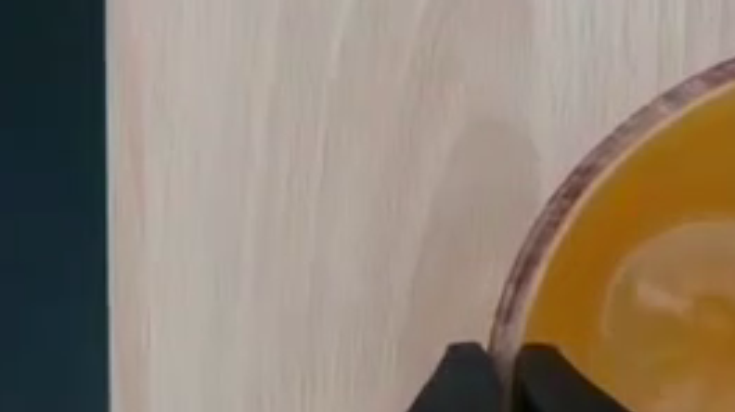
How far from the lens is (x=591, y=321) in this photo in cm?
13.4

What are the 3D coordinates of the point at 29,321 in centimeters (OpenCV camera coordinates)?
(-9.6, 3.3, 26.2)

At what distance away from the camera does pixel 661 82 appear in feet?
0.64

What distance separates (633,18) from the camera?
19.5cm

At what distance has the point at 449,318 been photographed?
199 millimetres

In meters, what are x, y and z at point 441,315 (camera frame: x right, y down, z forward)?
(0.017, 0.024, 0.200)

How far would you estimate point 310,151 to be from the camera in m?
0.20

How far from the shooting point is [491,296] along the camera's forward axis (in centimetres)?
19.8

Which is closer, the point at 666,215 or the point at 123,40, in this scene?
the point at 666,215

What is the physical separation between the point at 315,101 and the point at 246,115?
1.6 centimetres

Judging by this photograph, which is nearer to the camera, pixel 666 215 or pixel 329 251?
pixel 666 215

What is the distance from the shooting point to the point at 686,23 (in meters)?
0.19

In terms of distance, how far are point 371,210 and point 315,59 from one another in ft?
0.12

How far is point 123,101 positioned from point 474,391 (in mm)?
144

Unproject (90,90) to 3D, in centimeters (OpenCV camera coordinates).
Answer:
(-7.7, -3.2, 26.0)

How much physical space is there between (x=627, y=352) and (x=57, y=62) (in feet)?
0.62

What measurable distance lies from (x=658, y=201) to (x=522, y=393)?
1.97 inches

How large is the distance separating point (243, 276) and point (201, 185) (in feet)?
0.07

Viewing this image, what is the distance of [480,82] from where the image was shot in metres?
0.20

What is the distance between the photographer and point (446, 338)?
199mm
